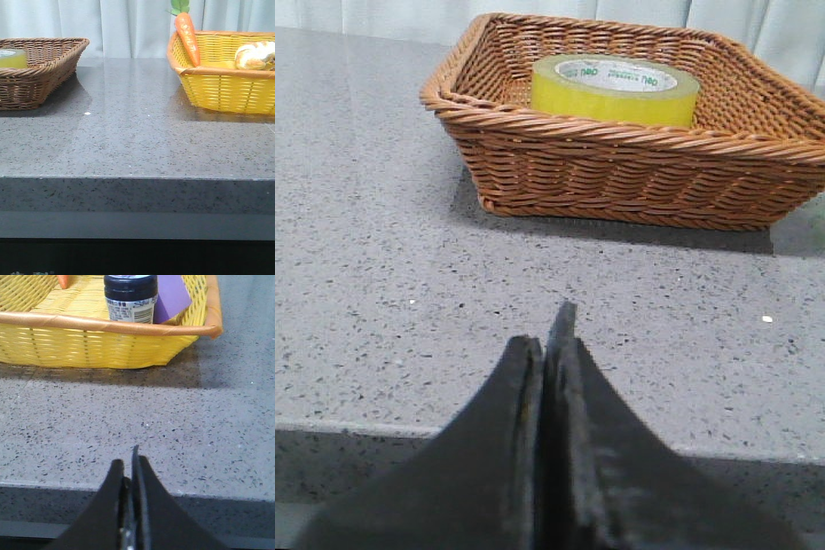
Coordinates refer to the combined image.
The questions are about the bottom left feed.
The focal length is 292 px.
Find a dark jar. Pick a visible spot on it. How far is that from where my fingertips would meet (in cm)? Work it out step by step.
Where the fingertips would meet: at (132, 480), depth: about 11.7 cm
Dark jar: at (131, 292), depth: about 24.8 cm
Ahead = object depth - fingertip depth = 24.8 - 11.7 = 13.1 cm
Right of the fingertips: about 0.2 cm
Down from the fingertips: about -12.4 cm
Total distance = sqrt(ahead^2 + right^2 + down^2) = sqrt(13.1^2 + 0.2^2 + (-12.4)^2) = 18.0 cm
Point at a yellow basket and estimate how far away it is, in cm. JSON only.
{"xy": [74, 342], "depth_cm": 25.1}
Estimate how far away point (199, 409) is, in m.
0.238
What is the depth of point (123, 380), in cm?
27.7
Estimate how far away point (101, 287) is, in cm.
51.5
